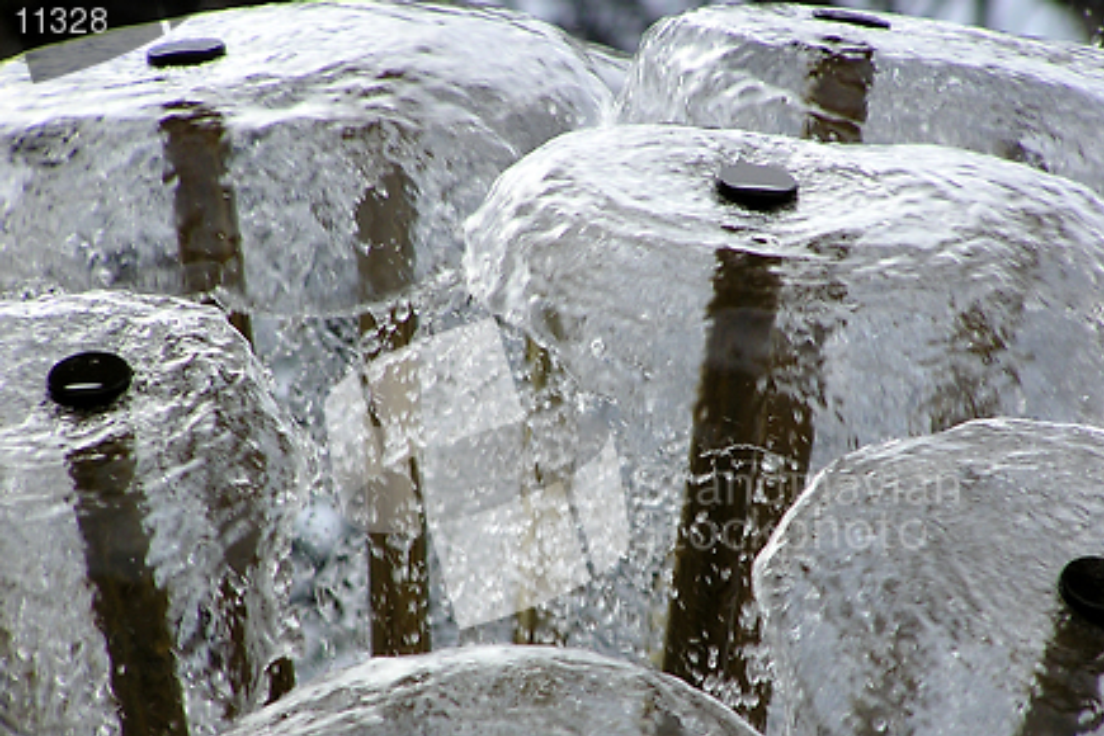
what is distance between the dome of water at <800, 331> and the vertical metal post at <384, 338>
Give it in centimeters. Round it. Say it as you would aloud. forty-five centimetres
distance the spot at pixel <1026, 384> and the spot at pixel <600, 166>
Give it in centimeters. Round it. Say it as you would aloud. thirty-seven centimetres
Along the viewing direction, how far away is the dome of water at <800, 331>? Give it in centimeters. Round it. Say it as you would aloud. one hundred thirty centimetres
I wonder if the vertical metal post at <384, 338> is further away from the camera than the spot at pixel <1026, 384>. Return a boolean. true
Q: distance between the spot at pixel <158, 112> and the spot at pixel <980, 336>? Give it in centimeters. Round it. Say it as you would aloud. seventy centimetres
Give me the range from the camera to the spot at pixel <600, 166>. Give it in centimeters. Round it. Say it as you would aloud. one hundred forty-one centimetres
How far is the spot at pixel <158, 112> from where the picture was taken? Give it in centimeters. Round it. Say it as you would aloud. one hundred fifty centimetres
